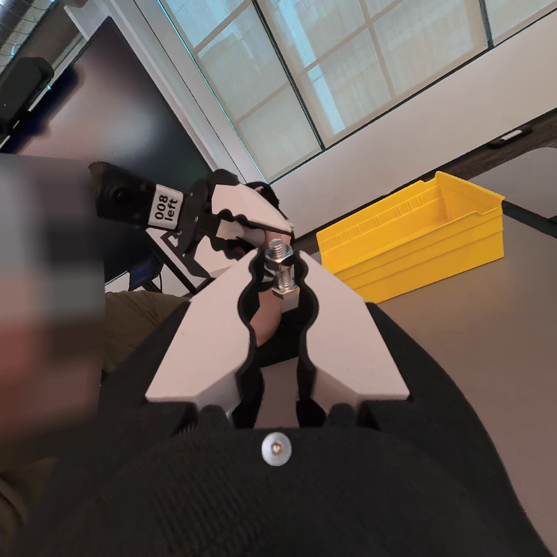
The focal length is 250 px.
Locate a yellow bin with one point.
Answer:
[404, 241]

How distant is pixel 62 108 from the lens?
1.305 m

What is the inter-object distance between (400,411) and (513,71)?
333.2cm

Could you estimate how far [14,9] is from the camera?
5.703ft

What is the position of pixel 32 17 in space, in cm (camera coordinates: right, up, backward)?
(-179.4, 191.2, -181.6)

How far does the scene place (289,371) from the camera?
0.448m

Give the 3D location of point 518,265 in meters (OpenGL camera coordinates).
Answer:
(0.345, 0.020, -0.361)

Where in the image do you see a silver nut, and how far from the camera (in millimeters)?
[278,260], 146 millimeters

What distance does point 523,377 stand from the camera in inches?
10.23

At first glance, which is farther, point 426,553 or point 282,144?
point 282,144

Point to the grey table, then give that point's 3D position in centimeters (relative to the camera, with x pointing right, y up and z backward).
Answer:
(470, 346), at (23.6, -8.2, -31.3)

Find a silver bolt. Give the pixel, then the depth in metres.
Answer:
(281, 280), 0.157 metres

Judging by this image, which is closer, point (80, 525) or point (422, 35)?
point (80, 525)

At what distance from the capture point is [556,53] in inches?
78.24

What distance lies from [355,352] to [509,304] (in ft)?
1.224

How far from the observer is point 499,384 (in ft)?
0.878

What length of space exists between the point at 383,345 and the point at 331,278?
3.8cm

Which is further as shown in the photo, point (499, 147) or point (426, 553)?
point (499, 147)

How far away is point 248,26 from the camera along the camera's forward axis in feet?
7.185

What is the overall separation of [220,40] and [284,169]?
1242mm

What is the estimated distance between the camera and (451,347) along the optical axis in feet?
1.062
